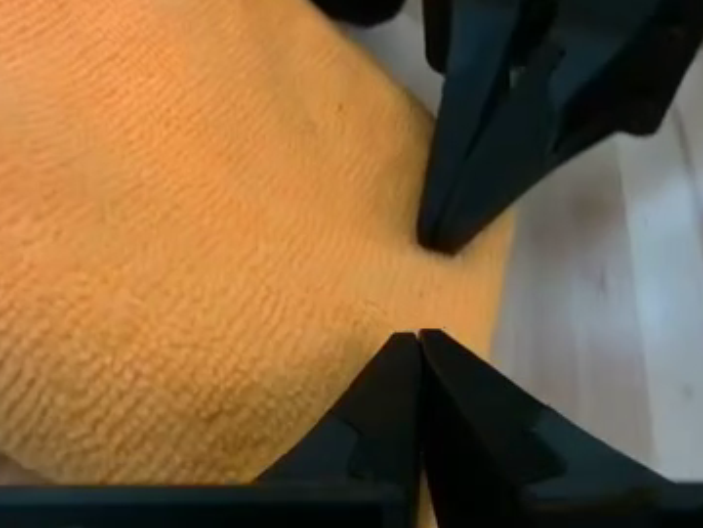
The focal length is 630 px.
- point 391,288 depth estimate: 13.2 centimeters.
- point 260,304 camera distance: 11.4 centimeters.
- point 293,466 distance to camera: 6.2 centimeters.
- nearer to lens (point 295,92 / point 141,214): Point 141,214.
